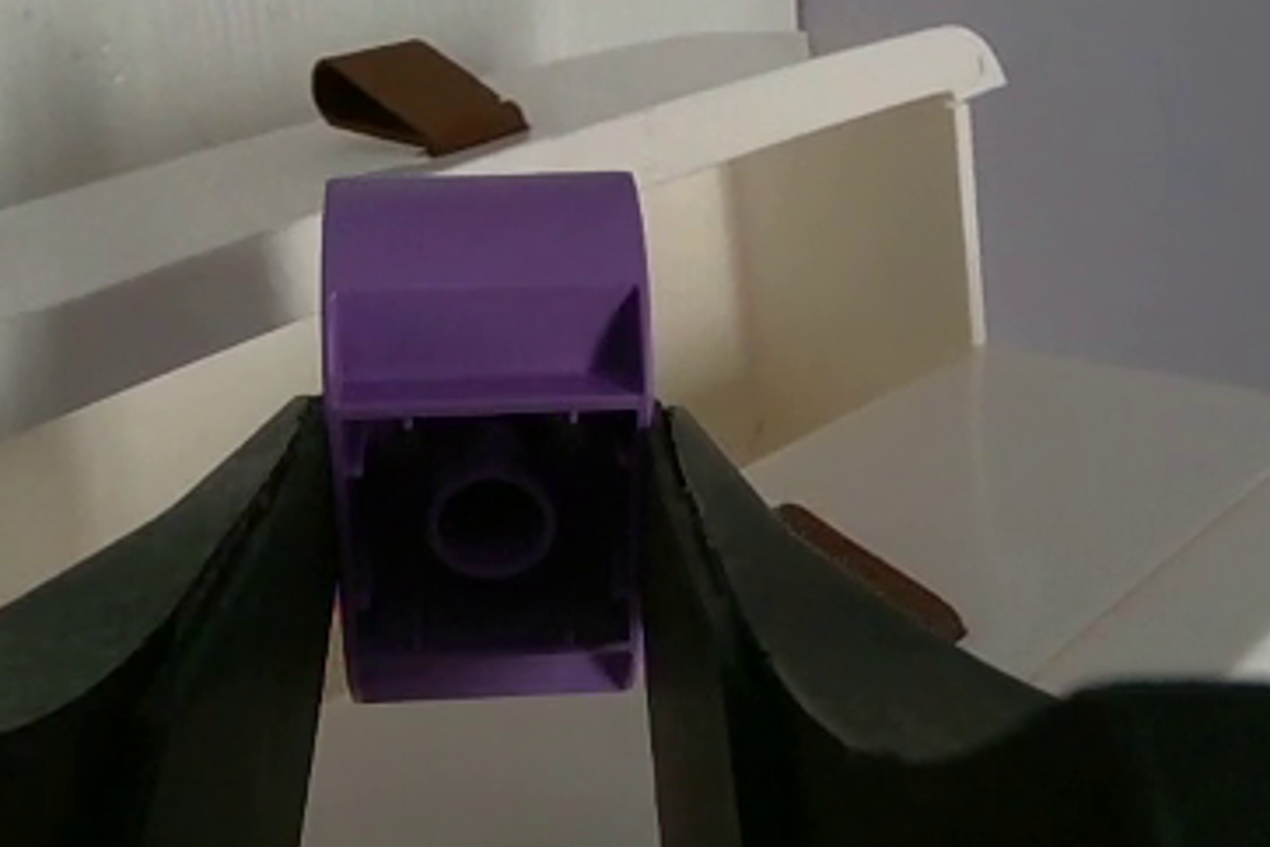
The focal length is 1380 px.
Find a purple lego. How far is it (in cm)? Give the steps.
Pixel: (484, 299)
Opposite edges: (479, 175), (502, 693)
Apparent span = √((502 − 479)² + (693 − 175)²) = 519 px
Real span ≈ 5.3 cm
Distance from the camera = focal length × real span ÷ apparent span = 1380 × 5.3 ÷ 519 = 14.1 cm
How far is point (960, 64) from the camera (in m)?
0.29
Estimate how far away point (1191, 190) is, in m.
0.40
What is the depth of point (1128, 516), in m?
0.22
